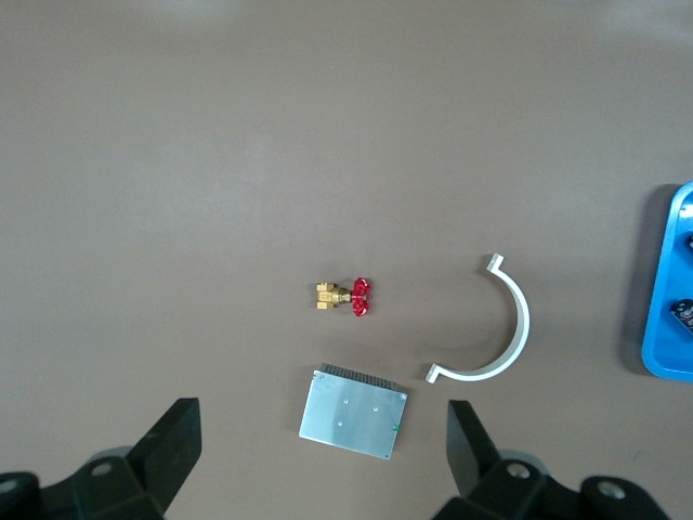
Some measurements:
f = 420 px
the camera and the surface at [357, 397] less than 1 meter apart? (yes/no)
yes
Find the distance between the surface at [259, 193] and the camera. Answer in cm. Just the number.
59.0
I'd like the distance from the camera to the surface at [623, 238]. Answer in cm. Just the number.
56.9
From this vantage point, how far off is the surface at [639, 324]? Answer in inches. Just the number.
22.7
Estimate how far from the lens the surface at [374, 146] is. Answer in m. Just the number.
0.577
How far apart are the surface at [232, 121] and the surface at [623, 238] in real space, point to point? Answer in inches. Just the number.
22.2
